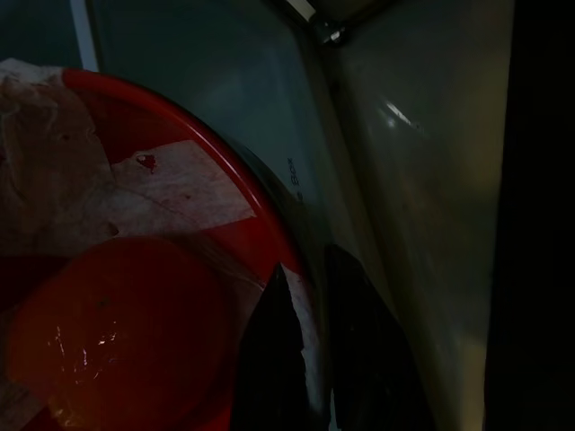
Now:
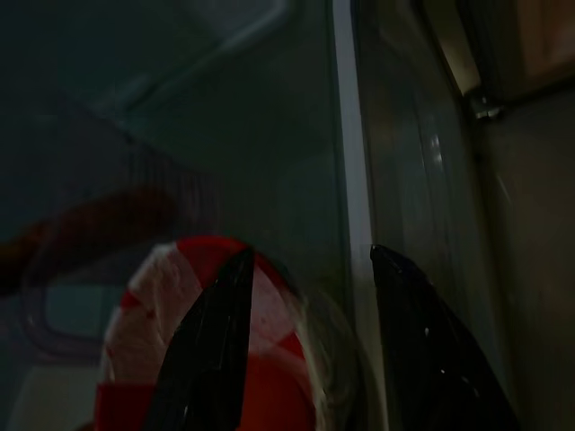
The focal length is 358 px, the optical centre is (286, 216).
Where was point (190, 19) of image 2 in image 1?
out of view
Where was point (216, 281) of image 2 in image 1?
on the gripper
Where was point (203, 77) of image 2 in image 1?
out of view
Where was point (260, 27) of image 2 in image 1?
out of view
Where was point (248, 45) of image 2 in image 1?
out of view
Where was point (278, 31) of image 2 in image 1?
out of view
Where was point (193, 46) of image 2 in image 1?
out of view
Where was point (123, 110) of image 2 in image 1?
out of view
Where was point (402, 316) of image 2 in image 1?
on the gripper
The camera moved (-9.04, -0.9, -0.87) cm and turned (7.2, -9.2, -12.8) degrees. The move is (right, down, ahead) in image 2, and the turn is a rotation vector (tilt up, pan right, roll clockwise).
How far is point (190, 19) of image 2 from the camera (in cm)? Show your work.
Match in image 1: out of view, so can't triangulate
Depth by eye ~ 29.5 cm
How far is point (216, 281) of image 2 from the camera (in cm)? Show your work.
Match in image 1: it moves with the camera, so can't triangulate
Depth by eye ~ 9.8 cm
